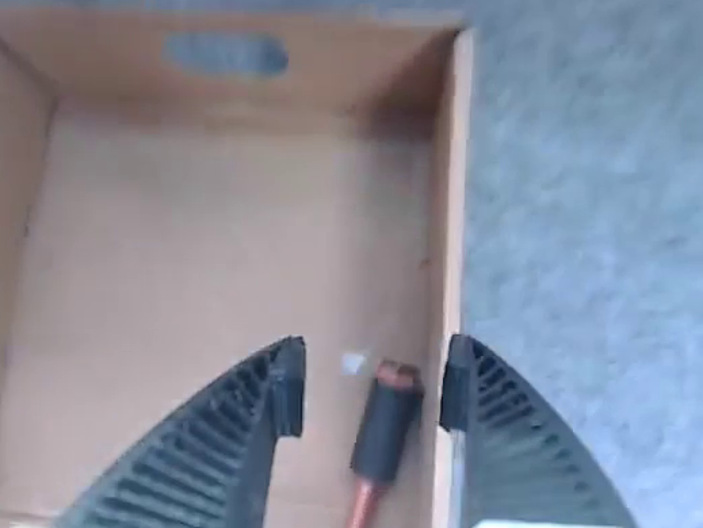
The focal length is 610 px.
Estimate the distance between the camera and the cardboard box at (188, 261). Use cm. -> approximately 26.9 cm
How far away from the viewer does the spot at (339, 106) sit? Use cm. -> approximately 26.9 cm
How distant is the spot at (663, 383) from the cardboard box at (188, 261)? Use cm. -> approximately 20.1 cm
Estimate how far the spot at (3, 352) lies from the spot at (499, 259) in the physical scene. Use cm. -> approximately 20.9 cm
